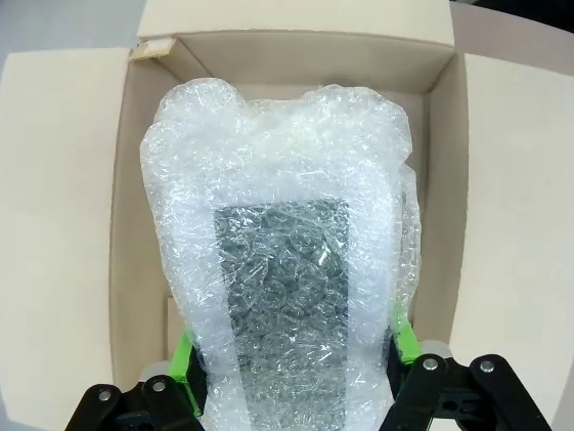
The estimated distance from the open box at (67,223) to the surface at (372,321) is 242 mm.
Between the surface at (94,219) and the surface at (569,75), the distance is 584 mm.
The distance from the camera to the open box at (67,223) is 253 mm.
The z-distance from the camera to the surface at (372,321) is 121 mm.
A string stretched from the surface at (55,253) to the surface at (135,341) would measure 104 mm.
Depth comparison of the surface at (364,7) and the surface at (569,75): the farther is the surface at (569,75).
